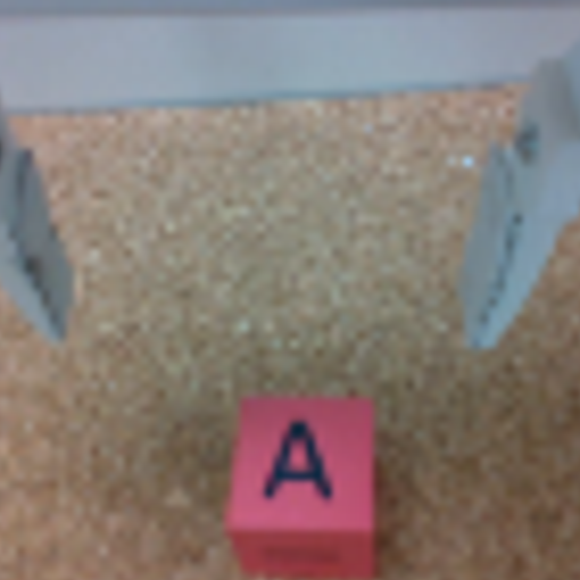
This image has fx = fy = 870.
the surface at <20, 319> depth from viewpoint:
0.287 metres
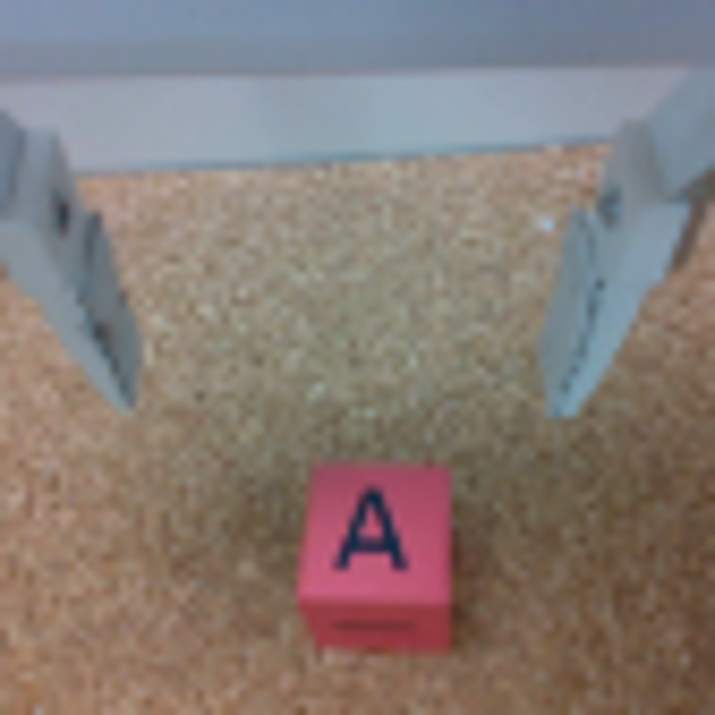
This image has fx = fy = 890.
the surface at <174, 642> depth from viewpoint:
0.234 metres
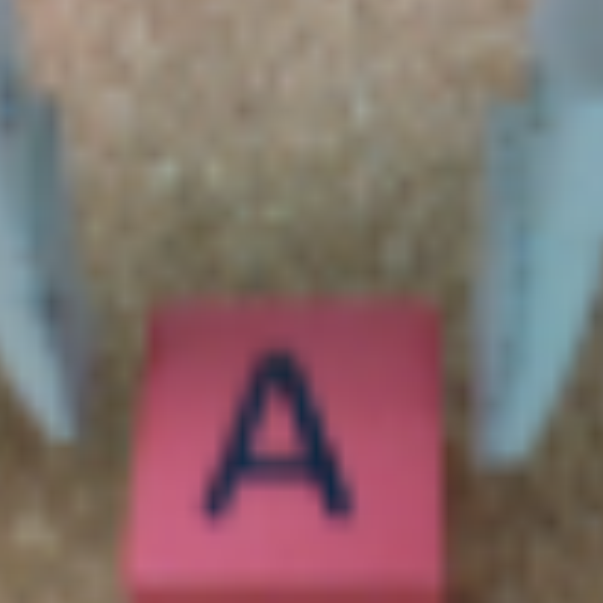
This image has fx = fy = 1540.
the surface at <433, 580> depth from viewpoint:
0.160 metres
